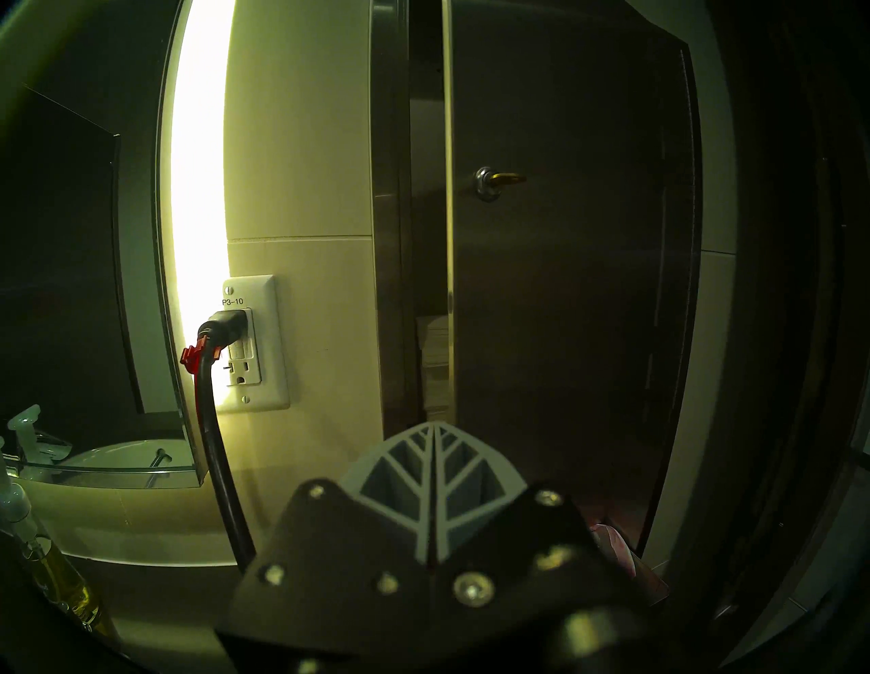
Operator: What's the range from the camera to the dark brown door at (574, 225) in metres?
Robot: 0.338 metres
